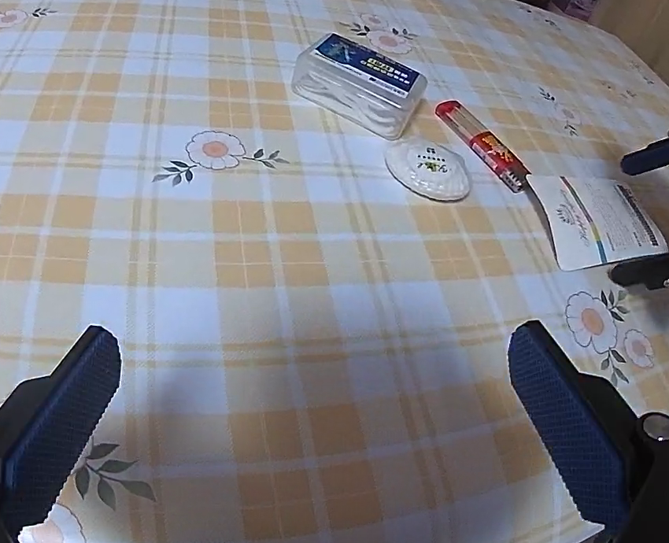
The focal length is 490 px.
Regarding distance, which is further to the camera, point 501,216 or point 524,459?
point 501,216

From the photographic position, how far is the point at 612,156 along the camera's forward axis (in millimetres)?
368

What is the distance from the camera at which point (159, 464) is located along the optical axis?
0.15 m

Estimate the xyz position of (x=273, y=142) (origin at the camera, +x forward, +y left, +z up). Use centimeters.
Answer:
(25.9, 3.4, 7.1)

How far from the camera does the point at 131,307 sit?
0.18 meters

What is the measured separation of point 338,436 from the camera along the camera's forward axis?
0.18 meters

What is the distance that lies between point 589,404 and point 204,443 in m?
0.13

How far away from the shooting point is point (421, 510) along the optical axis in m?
0.17

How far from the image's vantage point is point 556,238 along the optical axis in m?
0.27

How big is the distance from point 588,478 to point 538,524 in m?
0.13

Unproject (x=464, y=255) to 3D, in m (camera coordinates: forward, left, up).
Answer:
(0.248, -0.068, 0.007)

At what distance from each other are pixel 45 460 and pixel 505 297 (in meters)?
0.22

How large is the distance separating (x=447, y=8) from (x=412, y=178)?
31.9 cm

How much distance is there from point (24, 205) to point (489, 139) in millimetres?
279

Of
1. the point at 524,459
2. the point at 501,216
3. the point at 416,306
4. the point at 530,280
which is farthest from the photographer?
the point at 501,216

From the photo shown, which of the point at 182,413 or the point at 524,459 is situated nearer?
the point at 182,413

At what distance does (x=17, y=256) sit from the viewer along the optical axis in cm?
17.7

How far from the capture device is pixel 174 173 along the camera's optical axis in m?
0.23

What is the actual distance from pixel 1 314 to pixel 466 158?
0.901 ft

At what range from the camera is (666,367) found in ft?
0.79

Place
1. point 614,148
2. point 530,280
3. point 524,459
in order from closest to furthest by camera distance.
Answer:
point 524,459 → point 530,280 → point 614,148

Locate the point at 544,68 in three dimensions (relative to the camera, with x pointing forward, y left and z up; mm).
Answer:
(440, -223, 203)
